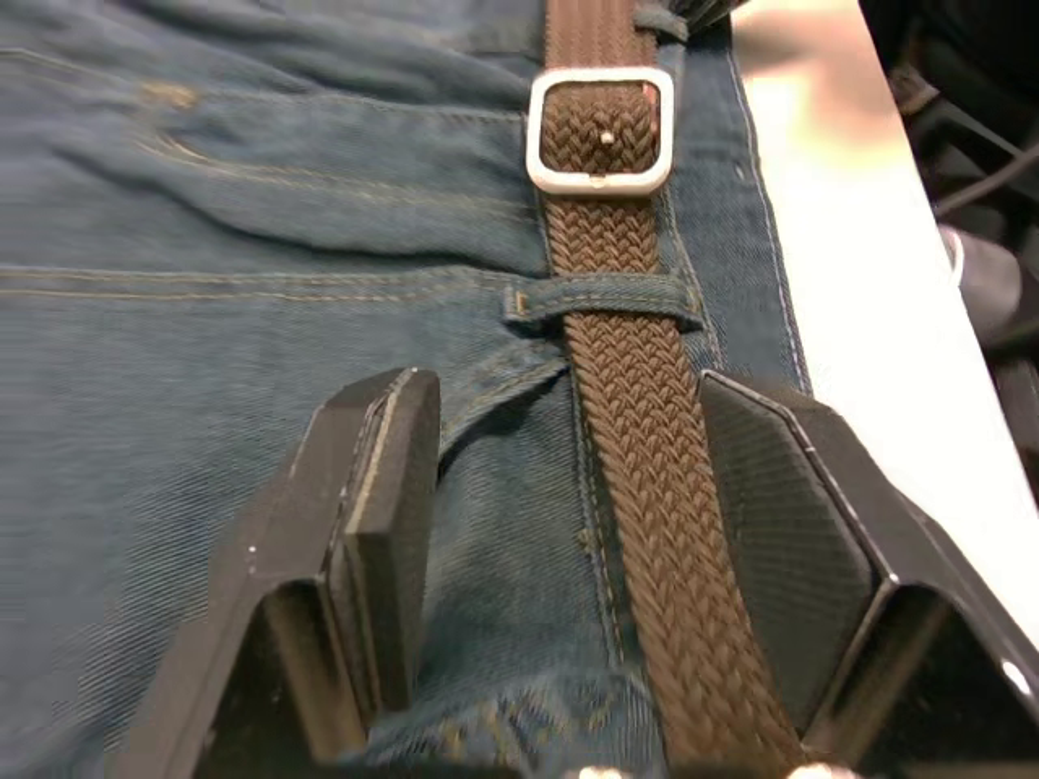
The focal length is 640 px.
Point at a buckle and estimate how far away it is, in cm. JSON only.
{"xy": [614, 185], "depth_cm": 17.9}
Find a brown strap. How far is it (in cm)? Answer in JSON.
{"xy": [723, 713], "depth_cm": 10.1}
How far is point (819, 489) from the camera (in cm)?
6.4
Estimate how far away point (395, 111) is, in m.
0.215
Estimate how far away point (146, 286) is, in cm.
17.4
